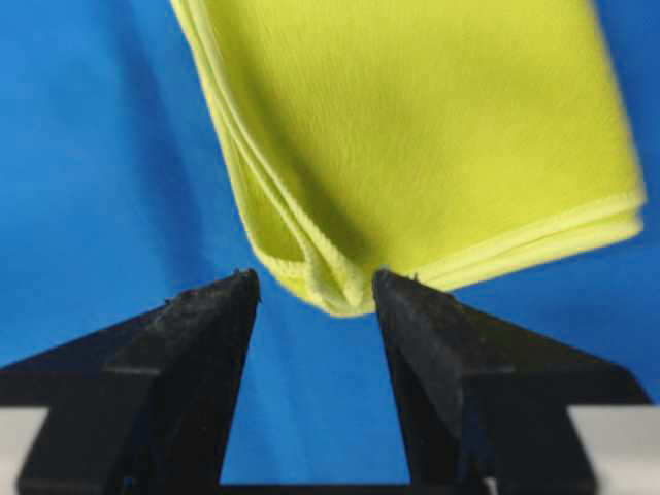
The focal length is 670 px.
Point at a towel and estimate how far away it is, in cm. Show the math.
Location: (443, 143)
Edges: (228, 168), (608, 59)
Apparent size = sqrt((608 - 228)**2 + (168 - 59)**2) = 395 px
Actual size ~ 14.3 cm
Depth = focal length * actual size / apparent size = 670 * 14.3 / 395 = 24.3 cm
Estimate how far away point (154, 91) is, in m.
0.267
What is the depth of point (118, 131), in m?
0.268
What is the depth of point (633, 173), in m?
0.233
